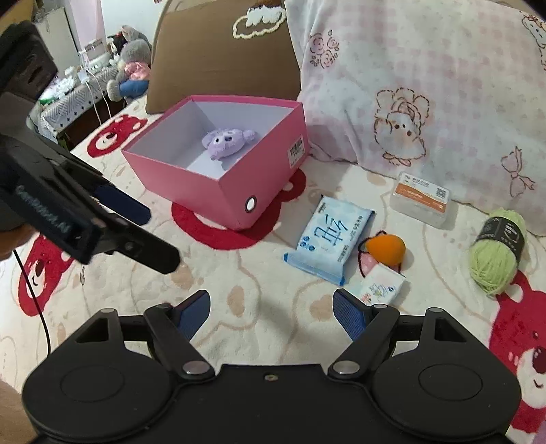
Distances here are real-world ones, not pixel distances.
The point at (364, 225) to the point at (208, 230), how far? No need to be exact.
23 cm

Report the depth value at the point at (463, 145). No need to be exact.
28 cm

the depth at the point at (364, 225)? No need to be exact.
33 cm

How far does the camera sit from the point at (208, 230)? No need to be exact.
39 cm

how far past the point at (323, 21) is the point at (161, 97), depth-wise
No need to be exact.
33 cm

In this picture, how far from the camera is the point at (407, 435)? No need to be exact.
3 cm

